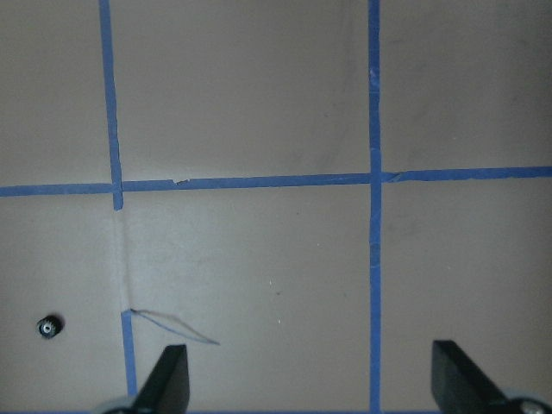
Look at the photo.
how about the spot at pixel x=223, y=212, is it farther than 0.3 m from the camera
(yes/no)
Yes

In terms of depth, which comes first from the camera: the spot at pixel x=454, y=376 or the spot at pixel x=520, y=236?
spot at pixel x=454, y=376

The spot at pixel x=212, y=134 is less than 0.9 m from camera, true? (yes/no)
Yes

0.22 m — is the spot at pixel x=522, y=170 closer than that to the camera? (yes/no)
No

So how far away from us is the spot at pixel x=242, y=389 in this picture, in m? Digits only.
0.406

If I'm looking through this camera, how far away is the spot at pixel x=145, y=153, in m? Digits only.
0.379

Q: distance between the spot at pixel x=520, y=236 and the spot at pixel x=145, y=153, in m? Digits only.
0.364

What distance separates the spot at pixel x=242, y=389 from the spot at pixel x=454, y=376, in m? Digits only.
0.324

